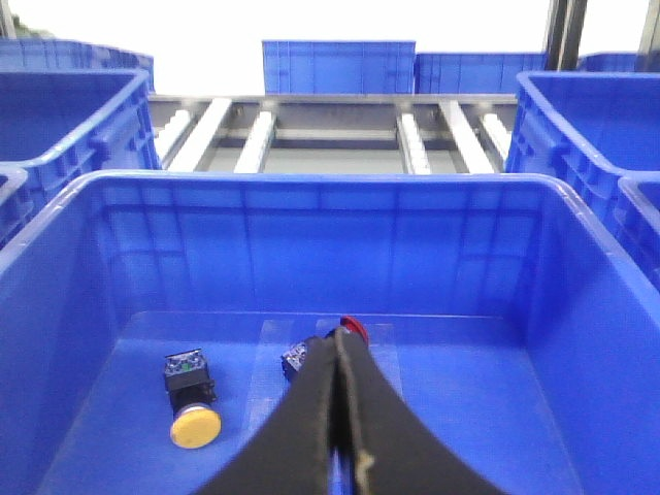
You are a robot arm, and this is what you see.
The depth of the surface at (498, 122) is 106.3 cm.
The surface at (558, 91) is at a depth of 73.7 cm.
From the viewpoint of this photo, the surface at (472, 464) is 40.0 cm away.
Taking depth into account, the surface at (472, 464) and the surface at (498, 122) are 81.9 cm apart.
